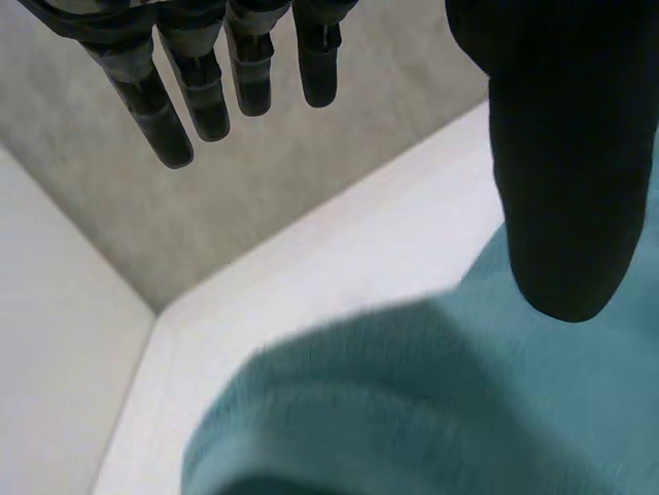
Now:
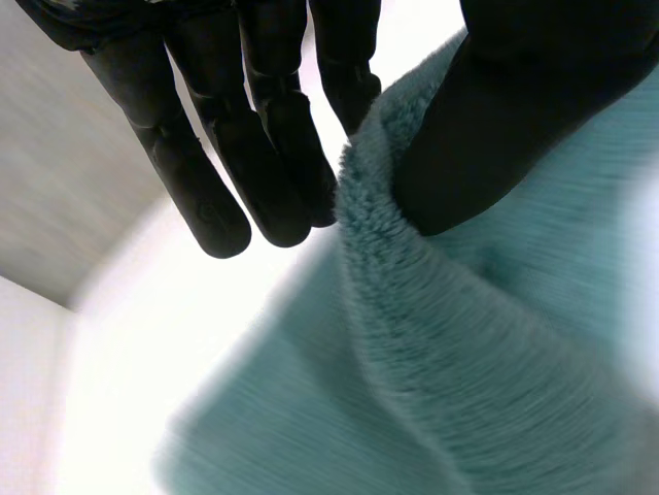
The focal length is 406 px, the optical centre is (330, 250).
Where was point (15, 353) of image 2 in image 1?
[113, 345]
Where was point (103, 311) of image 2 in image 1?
[187, 331]
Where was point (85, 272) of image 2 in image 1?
[181, 291]
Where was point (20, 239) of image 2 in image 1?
[142, 251]
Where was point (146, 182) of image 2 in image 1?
[253, 229]
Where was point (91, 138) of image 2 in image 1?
[221, 184]
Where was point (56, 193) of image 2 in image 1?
[181, 221]
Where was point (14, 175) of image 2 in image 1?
[156, 200]
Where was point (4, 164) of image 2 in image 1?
[152, 190]
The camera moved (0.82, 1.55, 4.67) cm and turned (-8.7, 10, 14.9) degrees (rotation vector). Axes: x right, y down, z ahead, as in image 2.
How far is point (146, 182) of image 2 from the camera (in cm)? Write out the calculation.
Same point in image 1: (253, 229)
Lens distortion: small
Without the rotation = (253, 229) rotated by (8.7, -10, -14.9) degrees = (164, 196)
Disparity in x = 164 − 146 = 18 px
Pixels from centre = 164 − 330 = -166 px
Depth = (focal length × move right − pixels from centre × move ahead) ÷ disparity = (406 × 0.82 − (-166) × 4.67) ÷ 18 = (332.92 − (-775.22)) ÷ 18 = 1108.14 ÷ 18 = 61.6 cm
